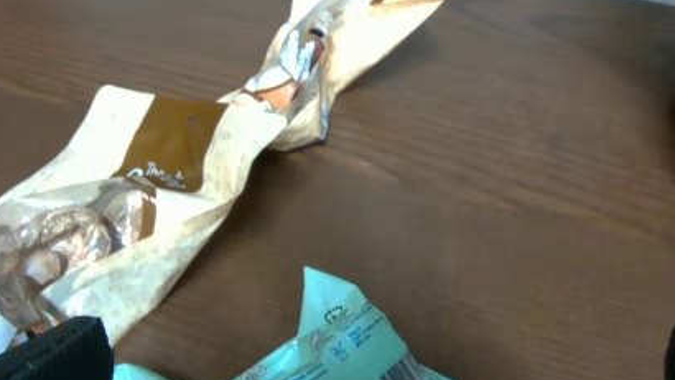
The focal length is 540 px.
Operator: Is point column 438, row 129 out past 20 centimeters from the camera? Answer in JSON.
Robot: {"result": true}
Operator: Along the viewing direction, how far away is point column 478, row 191, in centimeters? Answer in JSON.
Robot: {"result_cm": 32.6}
Operator: Seen from the camera, which is farther off, point column 114, row 23 or point column 353, row 311? Answer in JSON.
Robot: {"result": "point column 114, row 23"}
Operator: Order point column 502, row 135 and point column 249, row 163 by distance to the camera: which is closest? Answer in JSON.
Robot: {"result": "point column 249, row 163"}
Operator: Say whether point column 328, row 63 is located less than 20 centimeters from the camera that shot this. Answer in JSON.
Robot: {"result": false}
Operator: Taking depth into account, what's the distance between point column 249, row 163 and point column 328, row 63, in centimeters? Answer in JSON.
Robot: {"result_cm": 12.3}
